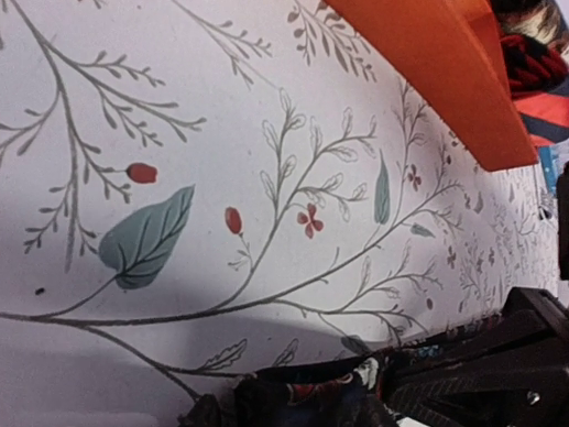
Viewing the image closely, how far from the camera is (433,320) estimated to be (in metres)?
0.192

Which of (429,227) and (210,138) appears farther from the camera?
(429,227)

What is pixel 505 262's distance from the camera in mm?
314

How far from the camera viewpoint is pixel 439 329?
197 mm

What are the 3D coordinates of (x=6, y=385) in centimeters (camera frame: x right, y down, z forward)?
(-6.2, 3.8, 6.1)

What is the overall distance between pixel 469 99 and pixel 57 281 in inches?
8.91

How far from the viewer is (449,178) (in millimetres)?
227

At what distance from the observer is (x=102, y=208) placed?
84mm

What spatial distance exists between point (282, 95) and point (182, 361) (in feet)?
0.309

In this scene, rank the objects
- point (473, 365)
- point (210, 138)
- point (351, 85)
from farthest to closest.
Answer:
point (351, 85) > point (473, 365) > point (210, 138)

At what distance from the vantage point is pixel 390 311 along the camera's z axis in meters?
0.162

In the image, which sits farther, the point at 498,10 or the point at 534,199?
the point at 534,199

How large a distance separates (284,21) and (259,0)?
14 millimetres

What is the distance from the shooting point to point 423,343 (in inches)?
7.07

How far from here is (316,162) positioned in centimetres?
13.8

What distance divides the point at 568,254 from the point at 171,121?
158mm

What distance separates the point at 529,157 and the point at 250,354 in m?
0.263

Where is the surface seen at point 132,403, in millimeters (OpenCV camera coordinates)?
(-39, 48, 81)

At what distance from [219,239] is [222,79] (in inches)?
1.98

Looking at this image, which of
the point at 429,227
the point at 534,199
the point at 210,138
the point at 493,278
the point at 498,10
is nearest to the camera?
the point at 210,138

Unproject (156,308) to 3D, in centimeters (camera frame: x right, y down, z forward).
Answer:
(-3.3, 2.4, 9.0)

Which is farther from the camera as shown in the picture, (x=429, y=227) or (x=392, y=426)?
(x=429, y=227)

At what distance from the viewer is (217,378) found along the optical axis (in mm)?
99
